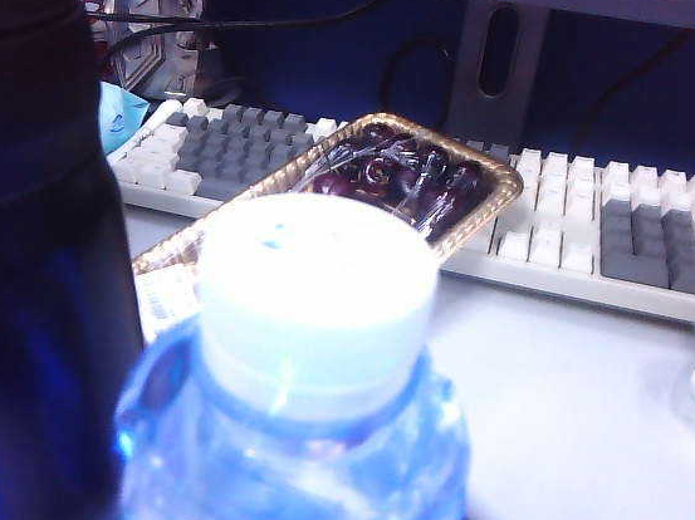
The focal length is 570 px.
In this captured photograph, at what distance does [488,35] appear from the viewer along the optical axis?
1.514 feet

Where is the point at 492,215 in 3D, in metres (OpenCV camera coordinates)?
(0.088, -0.027, 0.348)

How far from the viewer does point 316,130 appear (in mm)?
481

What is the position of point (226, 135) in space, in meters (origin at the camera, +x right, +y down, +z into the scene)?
(-0.100, -0.103, 0.471)

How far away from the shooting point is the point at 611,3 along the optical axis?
33.5 cm

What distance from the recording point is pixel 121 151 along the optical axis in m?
0.469

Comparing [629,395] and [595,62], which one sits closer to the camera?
[629,395]

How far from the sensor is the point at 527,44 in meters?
0.449

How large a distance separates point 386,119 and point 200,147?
15.0 centimetres

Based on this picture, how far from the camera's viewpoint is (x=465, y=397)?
305 mm

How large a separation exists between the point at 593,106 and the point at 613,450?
301 mm

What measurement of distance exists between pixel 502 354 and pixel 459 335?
2.7cm

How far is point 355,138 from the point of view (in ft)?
1.331

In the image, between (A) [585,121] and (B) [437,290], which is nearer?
(B) [437,290]

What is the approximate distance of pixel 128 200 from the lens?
1.414 ft

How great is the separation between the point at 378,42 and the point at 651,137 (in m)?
0.253

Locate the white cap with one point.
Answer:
[312,289]

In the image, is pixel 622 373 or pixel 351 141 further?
pixel 351 141
